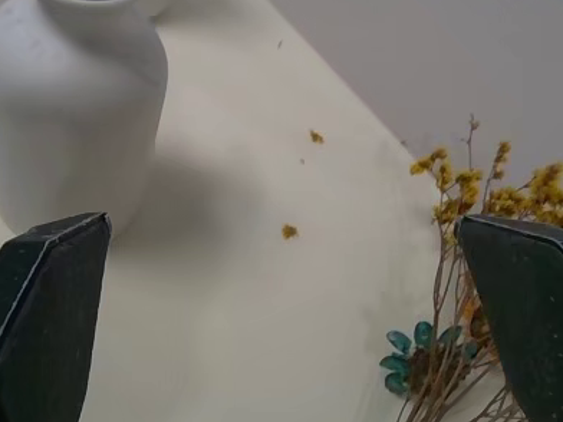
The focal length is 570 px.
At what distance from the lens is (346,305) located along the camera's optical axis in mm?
319

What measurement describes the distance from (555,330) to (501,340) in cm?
1.5

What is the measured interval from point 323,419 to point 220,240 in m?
0.106

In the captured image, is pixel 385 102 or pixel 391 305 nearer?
pixel 391 305

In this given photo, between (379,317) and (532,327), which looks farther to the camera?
(379,317)

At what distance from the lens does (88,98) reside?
0.205 metres

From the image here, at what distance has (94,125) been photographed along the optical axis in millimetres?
213

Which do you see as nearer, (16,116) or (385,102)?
(16,116)

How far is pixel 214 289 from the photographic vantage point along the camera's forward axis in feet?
0.967

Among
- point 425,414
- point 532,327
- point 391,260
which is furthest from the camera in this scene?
point 391,260

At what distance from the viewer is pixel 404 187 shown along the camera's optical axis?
0.396 m

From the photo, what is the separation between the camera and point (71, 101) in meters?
0.203

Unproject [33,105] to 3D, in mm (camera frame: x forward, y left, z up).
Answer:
(205, 93, 40)

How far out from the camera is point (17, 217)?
0.260m

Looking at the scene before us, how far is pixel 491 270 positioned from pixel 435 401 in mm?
197

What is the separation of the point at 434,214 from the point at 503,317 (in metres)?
0.300

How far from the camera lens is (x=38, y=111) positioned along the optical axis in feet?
0.675

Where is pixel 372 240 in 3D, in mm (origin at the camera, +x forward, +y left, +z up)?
(356, -56, -18)

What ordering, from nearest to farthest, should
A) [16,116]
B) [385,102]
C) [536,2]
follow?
[16,116] < [385,102] < [536,2]

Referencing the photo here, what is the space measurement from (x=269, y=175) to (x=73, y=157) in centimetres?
15.5

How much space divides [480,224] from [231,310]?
0.207 metres

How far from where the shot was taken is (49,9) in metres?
0.192

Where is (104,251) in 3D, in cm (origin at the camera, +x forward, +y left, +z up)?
(9.8, 3.1, -0.7)
